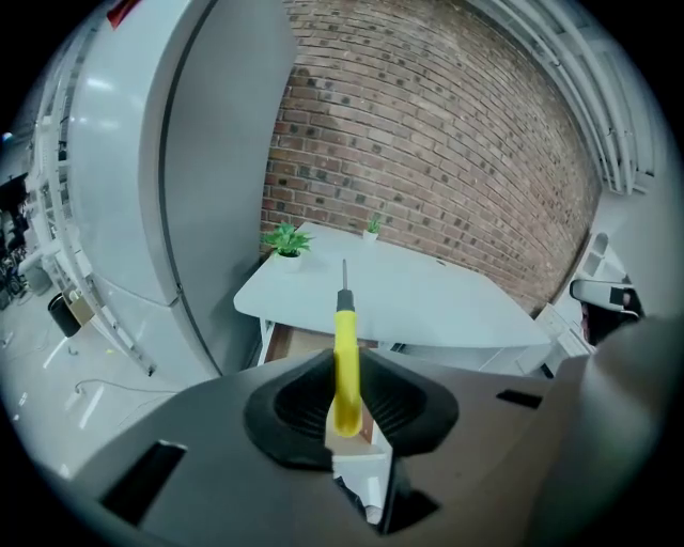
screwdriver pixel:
column 345, row 331
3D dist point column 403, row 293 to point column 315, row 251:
283 mm
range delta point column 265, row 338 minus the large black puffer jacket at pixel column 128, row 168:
Large black puffer jacket not found
